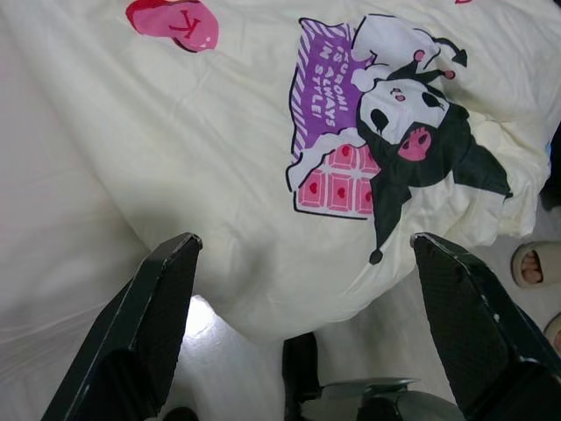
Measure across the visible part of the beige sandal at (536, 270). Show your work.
Actual span ≈ 12.7 cm
Opposite edges: (536, 242), (536, 287)
Apparent span = 287 - 242 = 45 px
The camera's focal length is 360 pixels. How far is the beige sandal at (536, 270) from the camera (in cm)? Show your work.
Distance = focal length * actual span / apparent span = 360 * 12.7 / 45 = 101.6 cm
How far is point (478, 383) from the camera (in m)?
0.074
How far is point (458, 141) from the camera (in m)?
0.393
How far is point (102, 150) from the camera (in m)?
0.263
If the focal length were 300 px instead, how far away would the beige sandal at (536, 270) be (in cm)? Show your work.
Distance = focal length * actual span / apparent span = 300 * 12.7 / 45 = 84.7 cm
